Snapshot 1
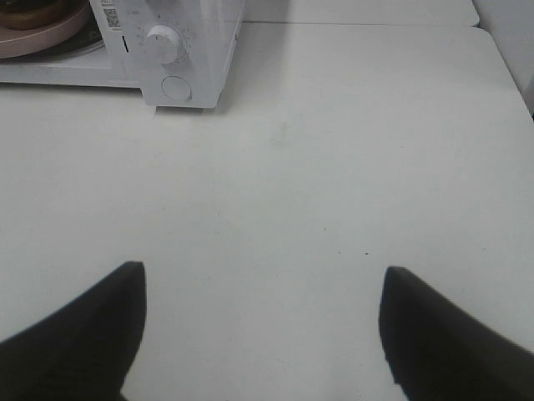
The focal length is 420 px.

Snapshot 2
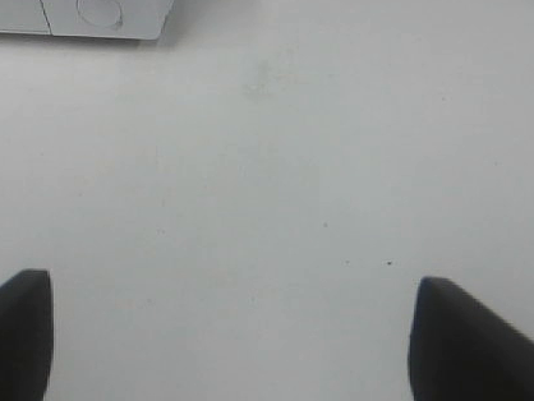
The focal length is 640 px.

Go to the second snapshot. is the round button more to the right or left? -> left
